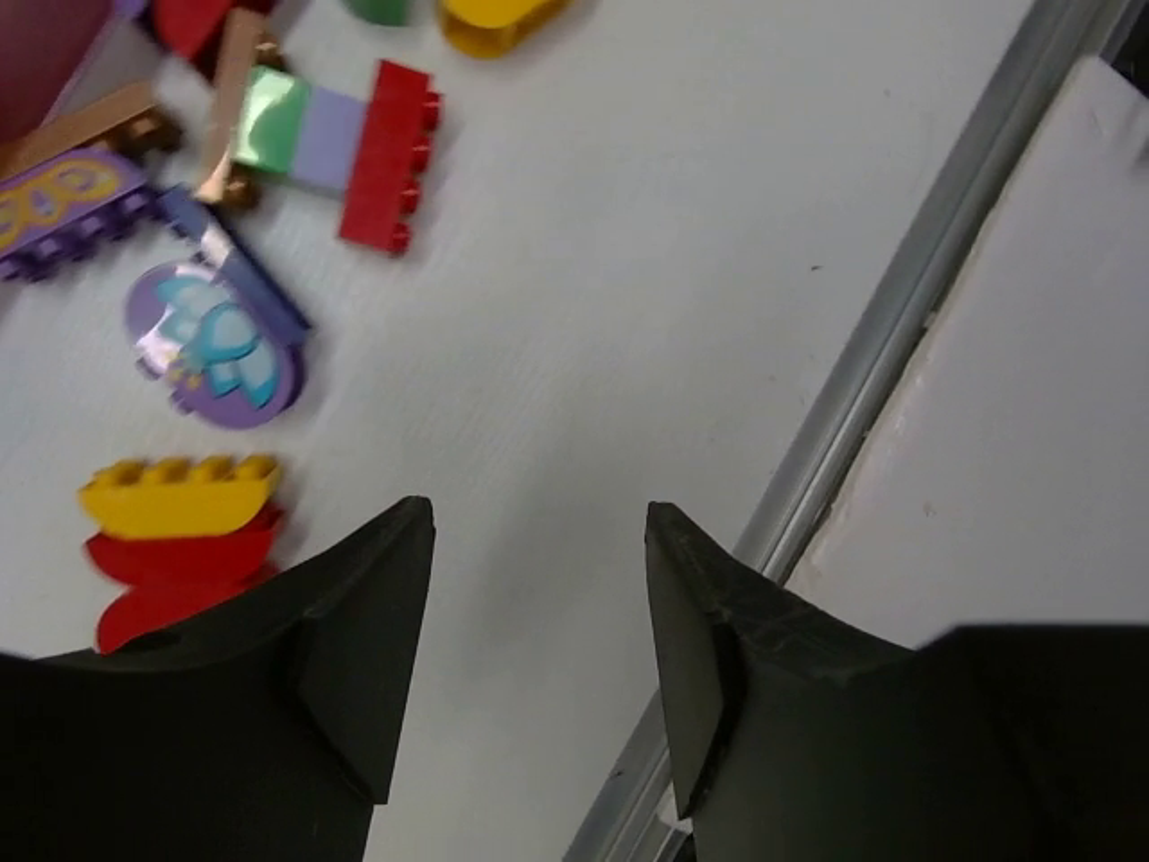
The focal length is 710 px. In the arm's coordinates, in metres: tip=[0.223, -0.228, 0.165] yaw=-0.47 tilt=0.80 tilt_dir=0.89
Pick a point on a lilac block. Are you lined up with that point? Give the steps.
Lilac block: at (325, 148)
Going straight down, the gripper lands at: (477, 438)
Offset right in the image ≈ -0.054 m
Offset up in the image ≈ 0.107 m
Image right, in the arm's axes = (cos(yaw), sin(yaw)) = (cos(-0.47), sin(-0.47)) = (0.892, -0.453)
Image up, in the arm's axes = (-sin(yaw), cos(yaw)) = (0.453, 0.892)
Move = offset right × image right + offset up × image up = -0.054 × (0.892, -0.453) + 0.107 × (0.453, 0.892) = (0.000, 0.120) m
New position = tip + move = (0.223, -0.228) + (0.000, 0.120) = (0.223, -0.108) m
Length of the move = √(0.000² + 0.120²) = 0.120 m
Lined up (within 0.02 m)? 0.120 ≥ 0.02, so no
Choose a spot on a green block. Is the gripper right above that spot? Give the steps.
Green block: at (277, 97)
Going straight down, the gripper lands at: (477, 438)
Offset right in the image ≈ -0.069 m
Offset up in the image ≈ 0.123 m
Image right, in the arm's axes = (cos(yaw), sin(yaw)) = (cos(-0.47), sin(-0.47)) = (0.892, -0.453)
Image up, in the arm's axes = (-sin(yaw), cos(yaw)) = (0.453, 0.892)
Move = offset right × image right + offset up × image up = -0.069 × (0.892, -0.453) + 0.123 × (0.453, 0.892) = (-0.006, 0.141) m
New position = tip + move = (0.223, -0.228) + (-0.006, 0.141) = (0.217, -0.087) m
Length of the move = √((-0.006)² + 0.141²) = 0.141 m
Lined up (within 0.02 m)? 0.141 ≥ 0.02, so no
